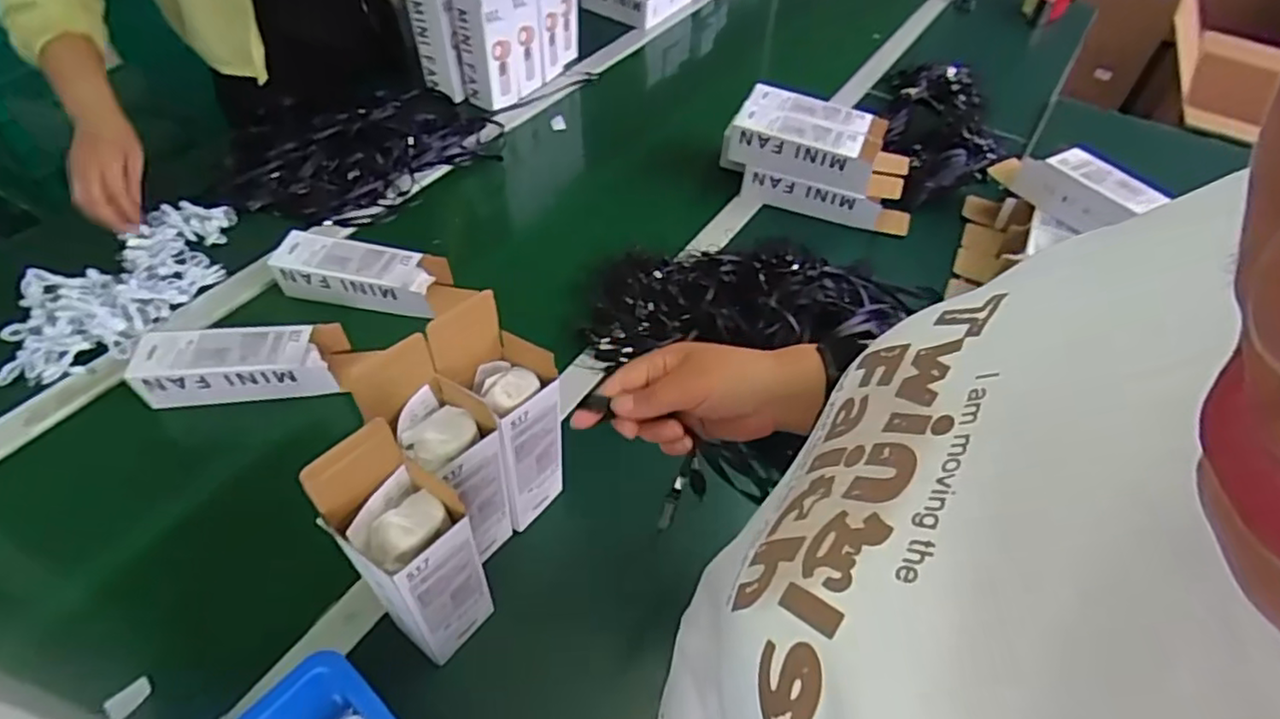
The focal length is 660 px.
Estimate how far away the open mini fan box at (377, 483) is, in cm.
49.0
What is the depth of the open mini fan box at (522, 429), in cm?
57.7
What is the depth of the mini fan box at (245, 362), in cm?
72.7
